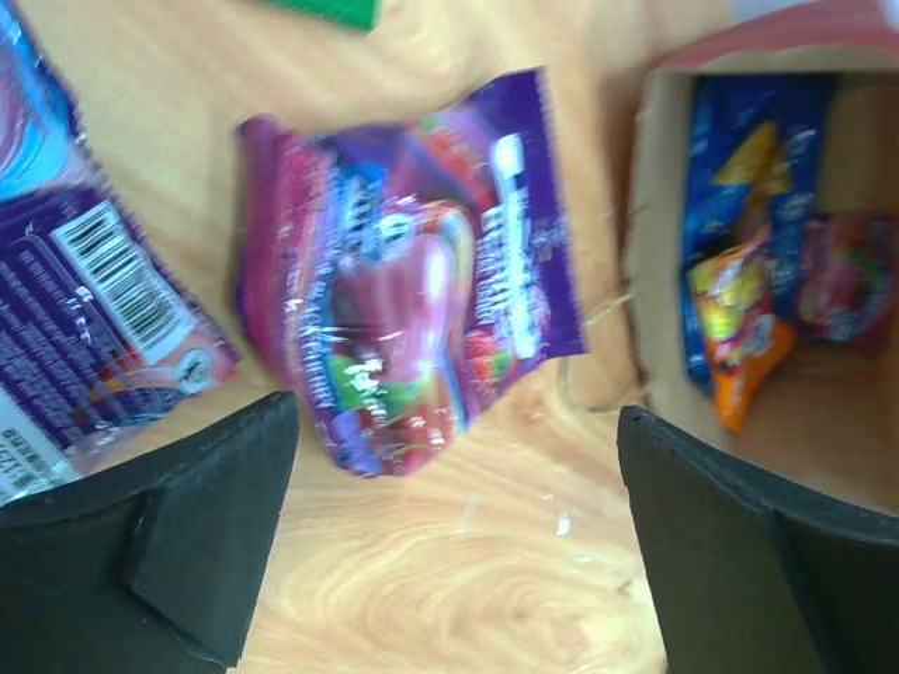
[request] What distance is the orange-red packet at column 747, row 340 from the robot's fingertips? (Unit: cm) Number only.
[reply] 40.0
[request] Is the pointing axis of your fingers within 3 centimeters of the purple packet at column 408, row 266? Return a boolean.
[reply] True
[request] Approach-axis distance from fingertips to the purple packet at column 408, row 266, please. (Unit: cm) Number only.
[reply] 5.1
